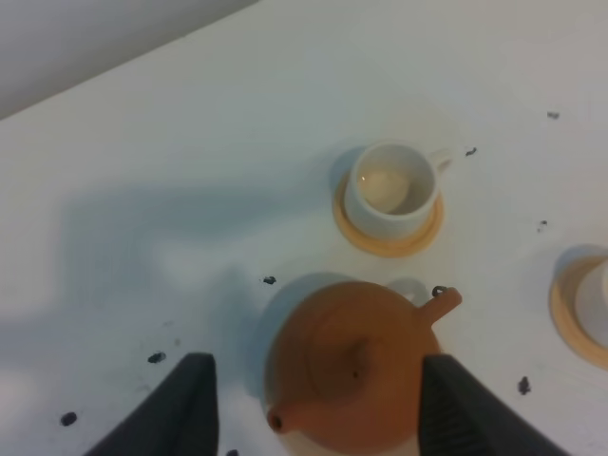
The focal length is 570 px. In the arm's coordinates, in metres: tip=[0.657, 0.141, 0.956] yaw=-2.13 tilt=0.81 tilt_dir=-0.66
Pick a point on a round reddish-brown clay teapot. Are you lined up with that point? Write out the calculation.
Round reddish-brown clay teapot: pixel (345, 361)
Going straight down, the gripper lands at: (281, 428)
Gap right in the image ~ 0.029 m
Gap up in the image ~ 0.029 m
Image right, in the arm's axes = (cos(yaw), sin(yaw)) = (cos(-2.13), sin(-2.13)) = (-0.531, -0.848)
Image up, in the arm's axes = (-sin(yaw), cos(yaw)) = (0.848, -0.531)
Move = gap right * image right + gap up * image up = 0.029 * (-0.531, -0.848) + 0.029 * (0.848, -0.531) = (0.009, -0.040) m
New position = tip + move = (0.657, 0.141) + (0.009, -0.040) = (0.666, 0.101) m
Distance to move = sqrt(0.009**2 + (-0.040)**2) = 0.041 m
Lined up (within 0.02 m)? 0.041 >= 0.02, so no
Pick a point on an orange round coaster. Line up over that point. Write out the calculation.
Orange round coaster: pixel (408, 246)
Going straight down, the gripper lands at: (281, 428)
Gap right in the image ~ 0.084 m
Gap up in the image ~ 0.114 m
Image right, in the arm's axes = (cos(yaw), sin(yaw)) = (cos(-2.13), sin(-2.13)) = (-0.531, -0.848)
Image up, in the arm's axes = (-sin(yaw), cos(yaw)) = (0.848, -0.531)
Move = gap right * image right + gap up * image up = 0.084 * (-0.531, -0.848) + 0.114 * (0.848, -0.531) = (0.052, -0.132) m
New position = tip + move = (0.657, 0.141) + (0.052, -0.132) = (0.709, 0.009) m
Distance to move = sqrt(0.052**2 + (-0.132)**2) = 0.142 m
Lined up before moving (within 0.02 m)? 0.142 >= 0.02, so no
